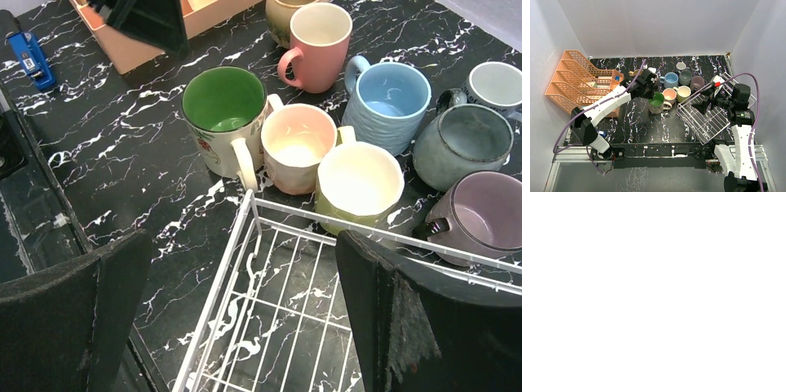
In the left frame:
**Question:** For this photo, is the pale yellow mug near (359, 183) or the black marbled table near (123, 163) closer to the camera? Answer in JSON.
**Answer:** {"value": "pale yellow mug"}

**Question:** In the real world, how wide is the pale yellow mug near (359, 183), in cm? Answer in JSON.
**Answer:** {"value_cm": 8.3}

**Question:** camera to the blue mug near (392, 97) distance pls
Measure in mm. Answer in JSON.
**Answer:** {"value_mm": 433}

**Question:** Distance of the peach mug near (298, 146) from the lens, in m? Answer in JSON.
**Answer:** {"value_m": 0.424}

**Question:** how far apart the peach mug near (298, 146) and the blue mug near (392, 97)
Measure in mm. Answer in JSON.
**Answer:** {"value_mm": 146}

